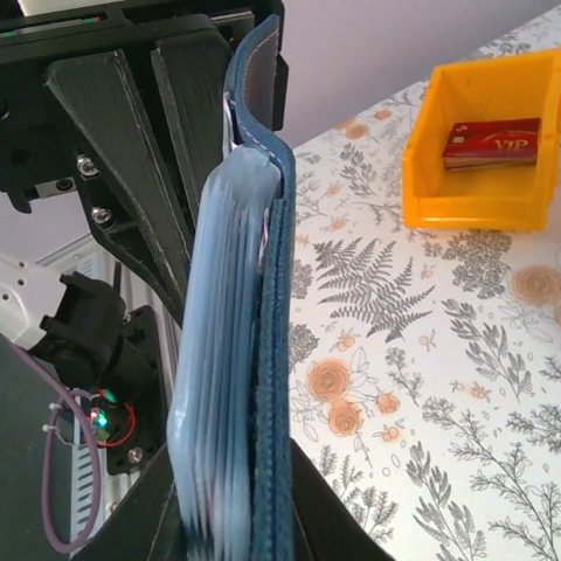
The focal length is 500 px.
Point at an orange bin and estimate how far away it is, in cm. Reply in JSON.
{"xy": [504, 88], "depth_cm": 50.7}
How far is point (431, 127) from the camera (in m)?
0.507
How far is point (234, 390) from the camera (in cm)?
6.8
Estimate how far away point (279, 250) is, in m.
0.080
